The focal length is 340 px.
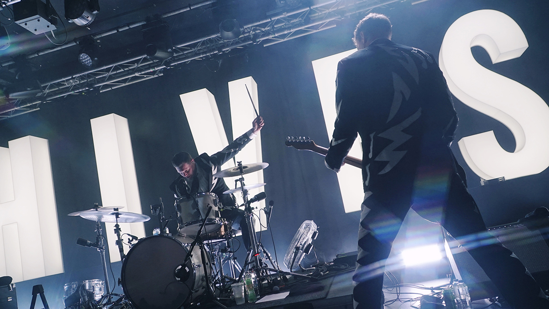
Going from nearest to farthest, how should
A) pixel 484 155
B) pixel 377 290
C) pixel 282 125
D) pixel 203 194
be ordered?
pixel 377 290 → pixel 203 194 → pixel 484 155 → pixel 282 125

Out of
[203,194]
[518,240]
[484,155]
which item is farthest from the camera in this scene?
[484,155]

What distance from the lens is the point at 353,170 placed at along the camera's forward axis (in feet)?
18.0

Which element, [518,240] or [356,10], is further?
[356,10]

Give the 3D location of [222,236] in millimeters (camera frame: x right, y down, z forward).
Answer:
(-591, 929, 3887)

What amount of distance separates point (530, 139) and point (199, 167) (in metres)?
4.66

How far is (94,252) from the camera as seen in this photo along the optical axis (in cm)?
630

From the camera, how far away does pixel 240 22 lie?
5.45 metres

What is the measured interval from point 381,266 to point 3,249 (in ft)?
24.9

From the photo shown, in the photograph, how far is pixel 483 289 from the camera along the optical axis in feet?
8.87

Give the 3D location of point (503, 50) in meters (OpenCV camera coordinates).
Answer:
(3.45, -1.57, 5.16)

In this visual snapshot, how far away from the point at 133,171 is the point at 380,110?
5.71 m

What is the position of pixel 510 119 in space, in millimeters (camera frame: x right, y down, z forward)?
(3386, -504, 4906)

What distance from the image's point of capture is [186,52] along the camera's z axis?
234 inches

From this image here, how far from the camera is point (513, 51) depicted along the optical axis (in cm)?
512

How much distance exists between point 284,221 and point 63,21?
5.02 m

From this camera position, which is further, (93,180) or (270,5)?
(93,180)

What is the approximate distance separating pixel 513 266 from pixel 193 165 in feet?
12.6

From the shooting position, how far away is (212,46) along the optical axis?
5.86 metres

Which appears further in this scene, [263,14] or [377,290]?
[263,14]

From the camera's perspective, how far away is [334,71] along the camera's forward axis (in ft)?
18.9

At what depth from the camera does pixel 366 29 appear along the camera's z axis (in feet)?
6.56

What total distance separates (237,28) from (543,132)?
4678mm
